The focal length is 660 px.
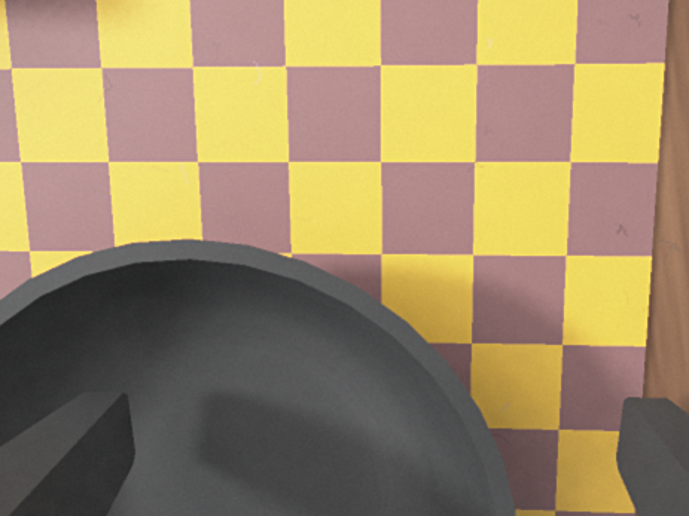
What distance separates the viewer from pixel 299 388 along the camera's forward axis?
12.0cm

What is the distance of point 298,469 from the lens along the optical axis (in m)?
0.123

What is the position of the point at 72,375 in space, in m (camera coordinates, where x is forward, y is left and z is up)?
(0.120, 0.048, -0.021)

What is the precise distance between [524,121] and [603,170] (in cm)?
1.6

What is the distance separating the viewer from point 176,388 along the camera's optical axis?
0.123 m

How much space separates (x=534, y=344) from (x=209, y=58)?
0.249 feet

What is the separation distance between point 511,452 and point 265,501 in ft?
0.153

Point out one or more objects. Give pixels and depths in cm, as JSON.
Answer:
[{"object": "bowl", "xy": [225, 390], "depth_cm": 12.2}]

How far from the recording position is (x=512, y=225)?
0.372 feet

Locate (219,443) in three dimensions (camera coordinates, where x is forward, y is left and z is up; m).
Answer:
(0.124, 0.023, -0.034)

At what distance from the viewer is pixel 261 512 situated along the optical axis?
0.125 metres

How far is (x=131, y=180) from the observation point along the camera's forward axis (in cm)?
12.1

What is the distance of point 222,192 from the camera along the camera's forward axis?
119mm

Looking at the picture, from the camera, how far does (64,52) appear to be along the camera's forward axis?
0.390 feet

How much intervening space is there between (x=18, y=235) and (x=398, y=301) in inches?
2.78
